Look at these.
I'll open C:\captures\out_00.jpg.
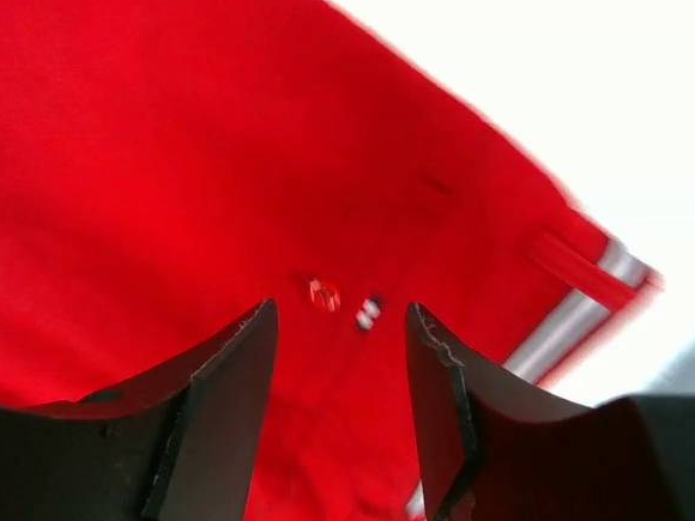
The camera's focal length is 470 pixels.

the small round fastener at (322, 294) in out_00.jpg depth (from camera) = 0.217 m.
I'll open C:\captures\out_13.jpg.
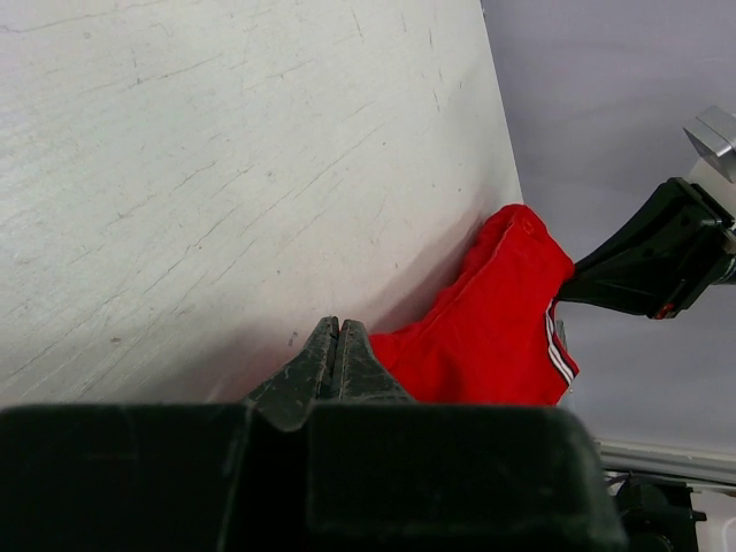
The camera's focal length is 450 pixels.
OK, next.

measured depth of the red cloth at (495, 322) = 0.283 m.
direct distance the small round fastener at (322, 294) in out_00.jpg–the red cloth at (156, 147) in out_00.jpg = 0.095 m.
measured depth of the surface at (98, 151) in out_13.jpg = 0.123 m.
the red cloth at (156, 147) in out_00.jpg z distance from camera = 0.197 m.
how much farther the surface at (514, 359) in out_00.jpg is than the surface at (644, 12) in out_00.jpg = 0.044 m.
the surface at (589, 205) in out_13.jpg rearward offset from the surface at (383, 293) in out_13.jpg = 0.302 m.
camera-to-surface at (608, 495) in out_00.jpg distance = 0.037 m.
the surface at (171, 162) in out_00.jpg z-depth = 0.199 m.
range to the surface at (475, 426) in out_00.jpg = 0.065 m.
